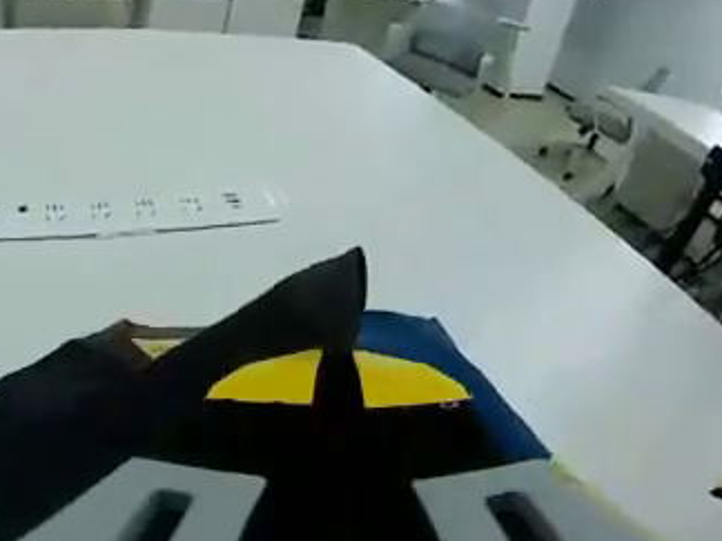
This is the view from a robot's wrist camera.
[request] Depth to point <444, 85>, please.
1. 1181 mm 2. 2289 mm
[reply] 2
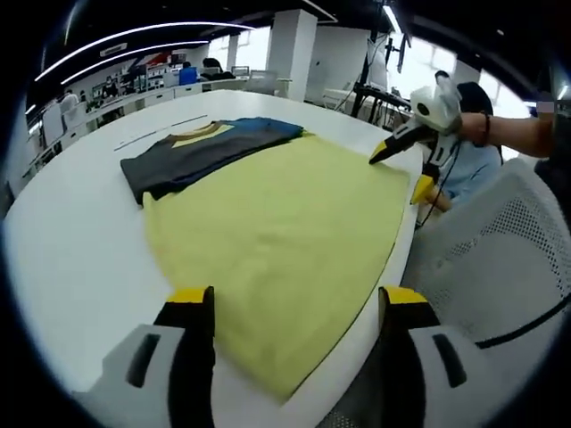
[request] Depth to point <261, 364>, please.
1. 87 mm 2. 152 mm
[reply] 1
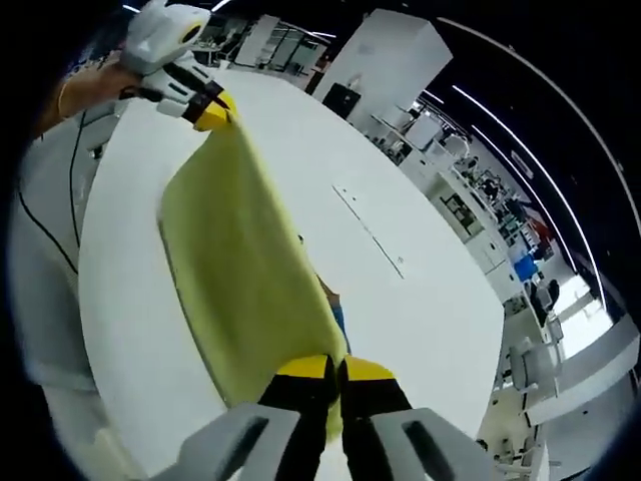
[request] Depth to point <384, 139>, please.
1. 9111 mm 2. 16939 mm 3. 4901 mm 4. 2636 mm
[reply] 4
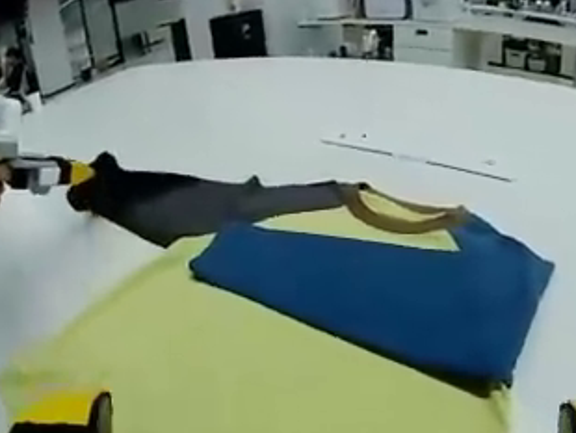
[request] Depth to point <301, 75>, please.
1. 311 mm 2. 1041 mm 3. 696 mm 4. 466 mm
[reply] 2
